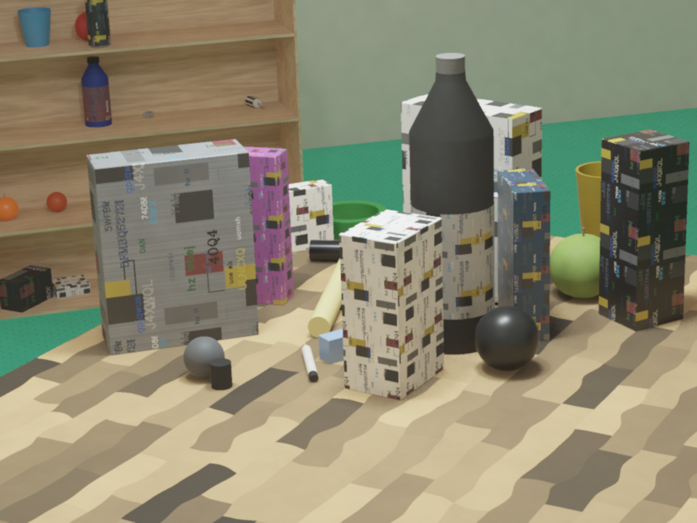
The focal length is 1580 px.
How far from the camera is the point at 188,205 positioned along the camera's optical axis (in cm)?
167.9

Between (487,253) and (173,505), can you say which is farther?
(487,253)

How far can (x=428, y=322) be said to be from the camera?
1.592 meters

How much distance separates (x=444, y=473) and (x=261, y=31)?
262.9 cm

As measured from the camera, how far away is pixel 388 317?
154.3 centimetres

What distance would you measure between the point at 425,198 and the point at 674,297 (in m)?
0.314

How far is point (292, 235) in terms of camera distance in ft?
6.592

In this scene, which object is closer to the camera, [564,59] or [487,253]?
[487,253]

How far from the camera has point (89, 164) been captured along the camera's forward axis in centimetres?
167.4

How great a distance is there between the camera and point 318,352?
1693 millimetres

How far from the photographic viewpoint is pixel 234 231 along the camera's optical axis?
1703mm

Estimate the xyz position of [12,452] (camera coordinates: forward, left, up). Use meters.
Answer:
(1.482, 0.314, -0.179)

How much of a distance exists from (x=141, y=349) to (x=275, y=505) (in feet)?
1.315

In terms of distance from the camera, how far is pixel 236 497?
1382 mm

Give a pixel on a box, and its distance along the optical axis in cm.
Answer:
[173, 245], 168.7 cm

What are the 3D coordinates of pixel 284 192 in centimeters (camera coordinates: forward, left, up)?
(181.2, 7.3, 7.9)

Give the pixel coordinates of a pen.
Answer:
[310, 363]

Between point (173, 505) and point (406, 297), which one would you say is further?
point (406, 297)

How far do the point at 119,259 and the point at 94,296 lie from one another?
2.368 metres
